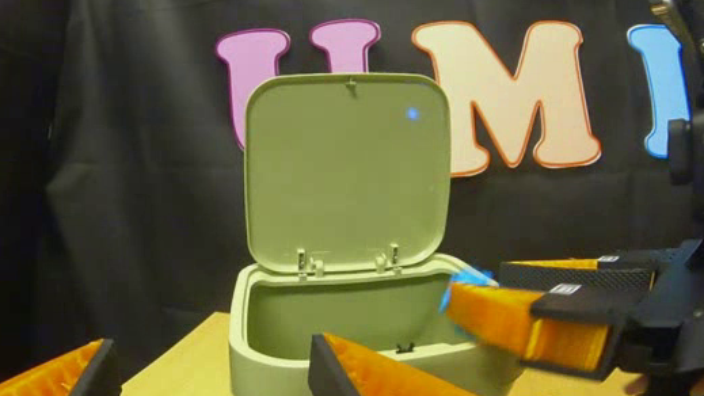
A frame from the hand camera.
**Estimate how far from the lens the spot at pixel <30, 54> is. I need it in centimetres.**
57.2

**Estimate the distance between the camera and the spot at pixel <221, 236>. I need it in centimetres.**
82.2

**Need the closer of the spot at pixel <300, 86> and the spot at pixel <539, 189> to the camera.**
spot at pixel <300, 86>

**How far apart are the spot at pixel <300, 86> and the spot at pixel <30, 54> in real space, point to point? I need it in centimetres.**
59.0

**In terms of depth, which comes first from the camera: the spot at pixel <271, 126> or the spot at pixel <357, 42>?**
spot at pixel <271, 126>

